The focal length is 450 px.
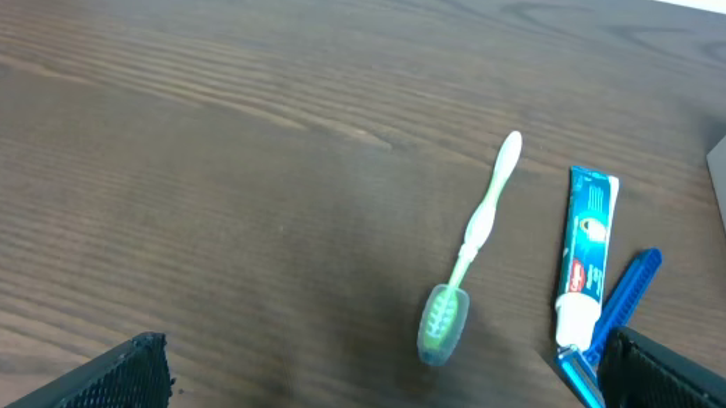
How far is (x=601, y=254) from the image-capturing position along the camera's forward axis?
0.811 feet

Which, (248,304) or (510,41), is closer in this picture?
(248,304)

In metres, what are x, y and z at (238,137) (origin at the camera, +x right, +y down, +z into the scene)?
(-0.083, -0.045, 0.307)

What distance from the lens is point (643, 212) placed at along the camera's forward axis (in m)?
0.296

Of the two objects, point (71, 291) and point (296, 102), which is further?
point (296, 102)

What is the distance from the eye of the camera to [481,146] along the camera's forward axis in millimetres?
322

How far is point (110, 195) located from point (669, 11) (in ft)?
1.939

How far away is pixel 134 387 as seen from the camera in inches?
3.33

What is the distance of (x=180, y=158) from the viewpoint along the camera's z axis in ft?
0.951

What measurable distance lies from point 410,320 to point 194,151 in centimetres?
17.4

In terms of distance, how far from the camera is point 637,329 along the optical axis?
241mm

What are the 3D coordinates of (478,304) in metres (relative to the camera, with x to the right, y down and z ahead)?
(0.062, 0.054, 0.242)

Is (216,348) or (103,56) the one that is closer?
(216,348)

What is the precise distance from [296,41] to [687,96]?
0.350m

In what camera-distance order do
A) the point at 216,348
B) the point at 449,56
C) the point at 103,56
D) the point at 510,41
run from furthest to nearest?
the point at 510,41
the point at 449,56
the point at 103,56
the point at 216,348

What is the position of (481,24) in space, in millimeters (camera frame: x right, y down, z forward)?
(116, -176, 436)

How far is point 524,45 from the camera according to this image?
1.373 ft

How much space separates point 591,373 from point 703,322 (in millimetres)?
91

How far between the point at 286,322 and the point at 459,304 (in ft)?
0.280

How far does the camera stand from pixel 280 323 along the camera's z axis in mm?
226

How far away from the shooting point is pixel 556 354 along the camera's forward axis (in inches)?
8.95

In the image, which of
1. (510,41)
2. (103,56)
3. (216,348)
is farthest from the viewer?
(510,41)

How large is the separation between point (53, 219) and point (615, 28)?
51.8 centimetres
